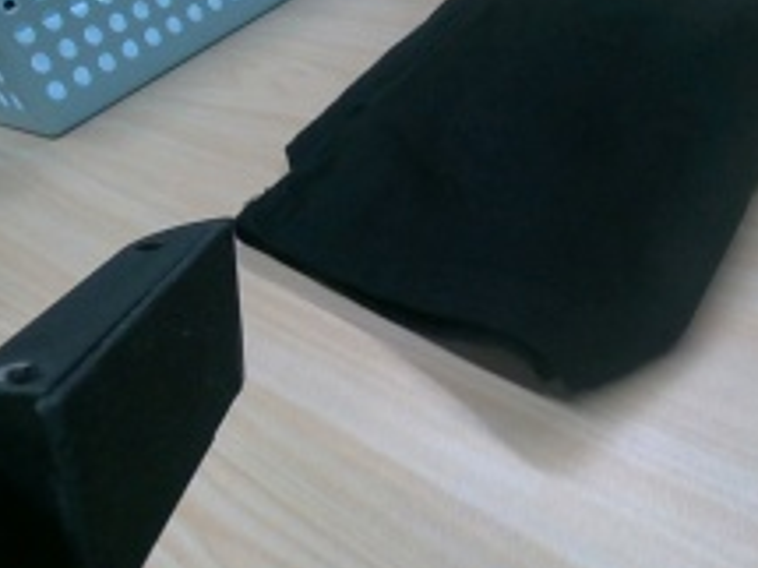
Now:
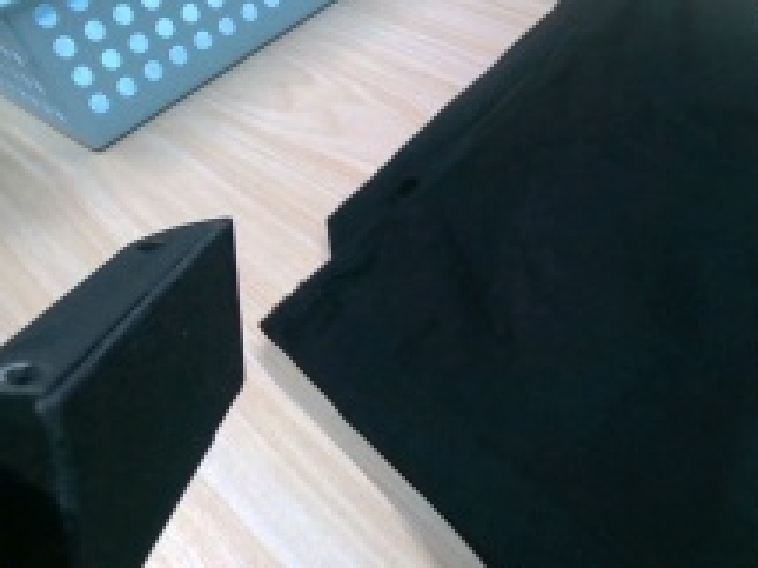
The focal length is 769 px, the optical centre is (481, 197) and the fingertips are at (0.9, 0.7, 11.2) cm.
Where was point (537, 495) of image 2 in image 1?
[493, 282]
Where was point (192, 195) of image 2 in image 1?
[153, 157]
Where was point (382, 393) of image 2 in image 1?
[349, 248]
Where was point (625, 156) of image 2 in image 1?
[544, 61]
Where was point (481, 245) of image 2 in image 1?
[426, 137]
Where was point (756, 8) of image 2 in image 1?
out of view
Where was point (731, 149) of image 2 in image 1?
[632, 44]
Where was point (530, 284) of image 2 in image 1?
[472, 155]
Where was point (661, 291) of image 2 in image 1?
[582, 139]
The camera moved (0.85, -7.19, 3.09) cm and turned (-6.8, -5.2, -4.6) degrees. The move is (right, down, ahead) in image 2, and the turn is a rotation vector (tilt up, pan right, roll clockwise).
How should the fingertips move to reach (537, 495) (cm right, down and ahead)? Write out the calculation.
Same point in image 1: (493, 282)
Lens distortion: small
With the camera's turn undone = (493, 282) rotated by (6.8, 5.2, 4.6) degrees = (560, 194)
Shift in y = 194 - 495 = -301 px
Pixels from centre = 194 - 197 = -3 px
Depth = (focal length · move down - pixels from centre · move ahead) / shift = (769 · (-7.19) - (-3) · 3.09) / (-301) = (-5529.11 - (-9.27)) / (-301) = -5519.84 / (-301) = 18.3 cm
Right of the camera = (x - centre x) · depth / focal length = (537 - 481) · 18.3 / 769 = 1.3 cm
Down from the camera = (y - centre y) · depth / focal length = (495 - 197) · 18.3 / 769 = 7.1 cm
Offset = (right, down, depth) - fingertips = (1.3, 7.1, 18.3) - (0.9, 0.7, 11.2) = (0.4, 6.4, 7.1) cm
Between the fingers? no
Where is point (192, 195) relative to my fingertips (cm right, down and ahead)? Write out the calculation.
Same point in image 1: (153, 157)
Lens distortion: small
With the camera's turn undone = (153, 157) rotated by (6.8, 5.2, 4.6) degrees = (236, 44)
Shift in y = 44 - 195 = -151 px
Pixels from centre = 44 - 197 = -153 px
Depth = (focal length · move down - pixels from centre · move ahead) / shift = (769 · (-7.19) - (-153) · 3.09) / (-151) = (-5529.11 - (-472.77)) / (-151) = -5056.34 / (-151) = 33.5 cm
Right of the camera = (x - centre x) · depth / focal length = (192 - 481) · 33.5 / 769 = -12.6 cm
Down from the camera = (y - centre y) · depth / focal length = (195 - 197) · 33.5 / 769 = -0.1 cm
Offset = (right, down, depth) - fingertips = (-12.6, -0.1, 33.5) - (0.9, 0.7, 11.2) = (-13.5, -0.8, 22.3) cm
Between the fingers? no
